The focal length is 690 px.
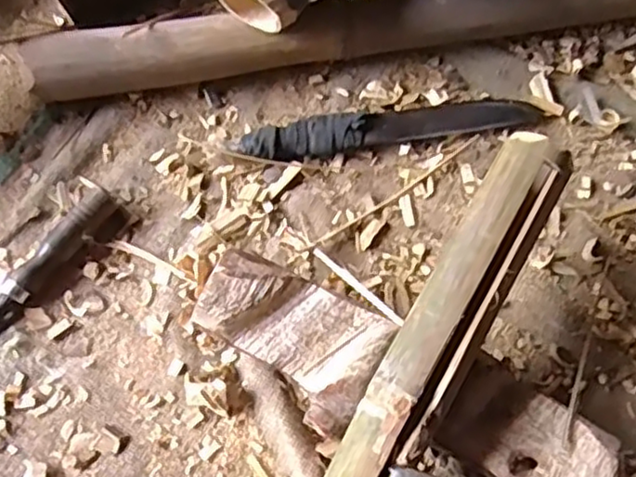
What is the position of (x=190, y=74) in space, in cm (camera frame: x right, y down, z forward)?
(-10.9, -14.0, 60.0)

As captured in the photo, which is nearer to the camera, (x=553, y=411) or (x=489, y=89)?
(x=553, y=411)

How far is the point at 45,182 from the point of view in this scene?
1.910 ft

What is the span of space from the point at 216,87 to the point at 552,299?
34.1cm

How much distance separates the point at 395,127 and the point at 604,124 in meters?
0.186

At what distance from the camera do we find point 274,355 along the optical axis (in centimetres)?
50.6

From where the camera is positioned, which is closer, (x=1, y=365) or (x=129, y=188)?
(x=1, y=365)

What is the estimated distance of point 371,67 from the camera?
2.078 ft

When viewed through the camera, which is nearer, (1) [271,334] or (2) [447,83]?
(1) [271,334]

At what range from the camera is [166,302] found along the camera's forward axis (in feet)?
1.808

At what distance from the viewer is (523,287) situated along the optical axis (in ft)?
1.864

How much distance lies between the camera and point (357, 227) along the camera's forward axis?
1.913 ft

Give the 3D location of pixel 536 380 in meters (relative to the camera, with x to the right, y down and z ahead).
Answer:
(0.174, 0.113, 0.546)

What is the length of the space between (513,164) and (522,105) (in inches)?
6.03

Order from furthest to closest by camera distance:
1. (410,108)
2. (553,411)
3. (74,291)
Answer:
1. (410,108)
2. (74,291)
3. (553,411)

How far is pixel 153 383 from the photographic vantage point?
53.2cm

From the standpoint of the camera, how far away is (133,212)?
0.577 meters

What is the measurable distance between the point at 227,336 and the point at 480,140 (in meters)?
0.280

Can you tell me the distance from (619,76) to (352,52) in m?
0.247

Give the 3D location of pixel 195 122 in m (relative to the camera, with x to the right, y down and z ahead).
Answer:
(-0.107, -0.100, 0.610)

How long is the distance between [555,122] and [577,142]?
0.026 meters

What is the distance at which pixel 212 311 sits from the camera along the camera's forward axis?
1.629ft

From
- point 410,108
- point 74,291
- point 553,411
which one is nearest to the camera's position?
point 553,411
